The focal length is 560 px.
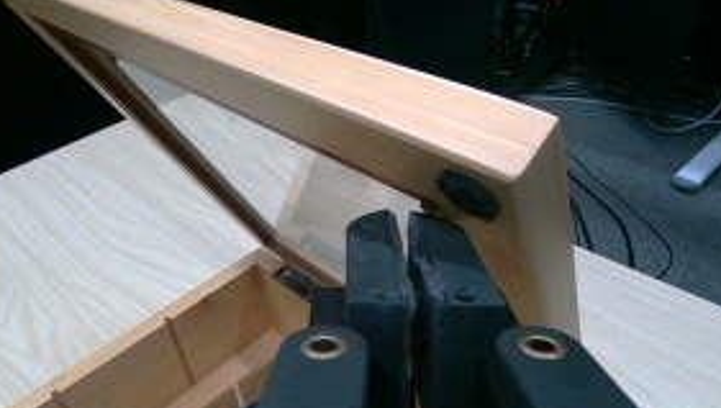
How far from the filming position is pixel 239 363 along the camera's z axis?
1.259 ft

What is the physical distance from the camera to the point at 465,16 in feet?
5.654

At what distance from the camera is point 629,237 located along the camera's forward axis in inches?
55.59

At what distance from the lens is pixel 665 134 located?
1794 mm

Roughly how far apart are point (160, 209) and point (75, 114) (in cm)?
83.4

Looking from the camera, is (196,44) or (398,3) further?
(398,3)

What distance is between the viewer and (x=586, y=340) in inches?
15.57

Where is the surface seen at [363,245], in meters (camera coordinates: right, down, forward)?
(0.000, 0.007, 0.092)

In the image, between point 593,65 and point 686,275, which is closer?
point 686,275

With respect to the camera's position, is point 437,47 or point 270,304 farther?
point 437,47

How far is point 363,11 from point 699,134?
3.728 feet

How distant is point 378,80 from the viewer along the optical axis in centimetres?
9.3

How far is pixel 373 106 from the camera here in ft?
0.298

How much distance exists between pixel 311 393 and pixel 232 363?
1.136 feet

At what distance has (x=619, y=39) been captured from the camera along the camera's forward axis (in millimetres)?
1994

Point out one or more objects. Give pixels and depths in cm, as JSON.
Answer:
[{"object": "box", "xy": [127, 404], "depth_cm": 33.1}]

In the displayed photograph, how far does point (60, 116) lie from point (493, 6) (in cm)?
125.6

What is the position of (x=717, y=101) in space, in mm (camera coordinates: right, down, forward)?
(1233, -354, 1951)
